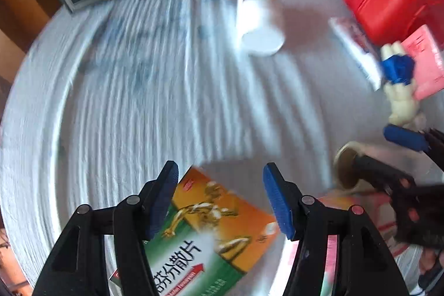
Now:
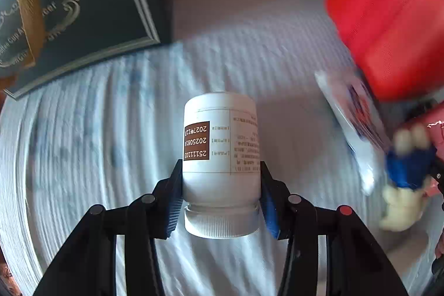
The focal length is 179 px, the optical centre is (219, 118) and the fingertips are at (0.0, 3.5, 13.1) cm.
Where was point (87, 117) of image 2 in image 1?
[172, 12]
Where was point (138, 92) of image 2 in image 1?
[219, 1]
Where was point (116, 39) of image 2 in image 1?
out of view
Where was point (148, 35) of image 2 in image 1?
out of view
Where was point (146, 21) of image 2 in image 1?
out of view
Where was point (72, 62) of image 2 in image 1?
out of view
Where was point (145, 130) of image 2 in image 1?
[227, 19]
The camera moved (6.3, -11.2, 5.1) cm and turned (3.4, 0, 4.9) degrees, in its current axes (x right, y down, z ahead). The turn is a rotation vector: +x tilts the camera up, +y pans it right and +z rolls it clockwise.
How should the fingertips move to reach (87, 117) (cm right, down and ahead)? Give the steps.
Same point in image 1: (172, 12)
Lens distortion: too large to triangulate
Depth ≈ 14.1 cm
Right of the camera ≈ -13.0 cm
Down from the camera ≈ -0.1 cm
Offset = (right, down, depth) - fingertips = (-13.0, -0.1, 14.1) - (0.0, 3.5, 13.1) = (-13.0, -3.6, 1.0) cm
Is that point where the fingertips would close? no
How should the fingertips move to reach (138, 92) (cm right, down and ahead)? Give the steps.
Same point in image 1: (219, 1)
Lens distortion: too large to triangulate
Depth ≈ 15.2 cm
Right of the camera ≈ -7.5 cm
Down from the camera ≈ -2.4 cm
Offset = (right, down, depth) - fingertips = (-7.5, -2.4, 15.2) - (0.0, 3.5, 13.1) = (-7.5, -5.9, 2.1) cm
Is that point where the fingertips would close? no
